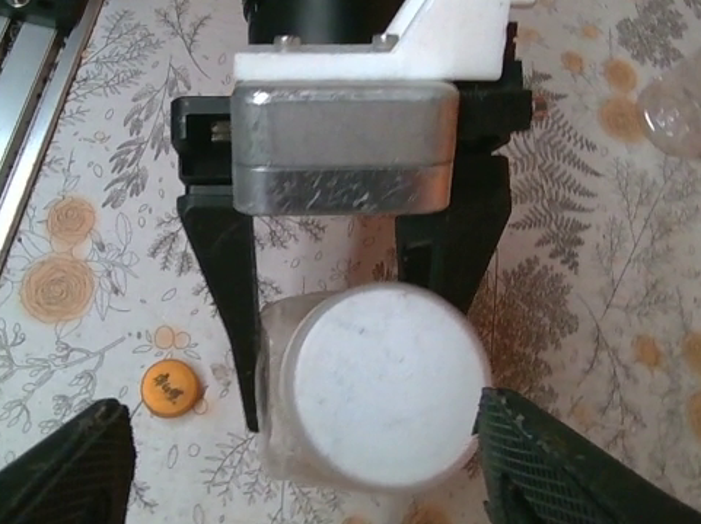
(1) A speaker who always confuses left and right asks for 'the right one' of the orange cap near <172, 389> and the white cap near <388, 384> in this picture. Which do they actually want, the orange cap near <172, 389> or the white cap near <388, 384>?
Solution: the orange cap
(2) Which horizontal direction in the image must a gripper holding the orange cap near <172, 389> go to deliver it to the white cap near <388, 384>, right or left?
Solution: right
(3) With a depth crop keeping only points closer than some threshold, which of the orange cap near <172, 389> or the white cap near <388, 384> could be kept while the other is removed?
Solution: the white cap
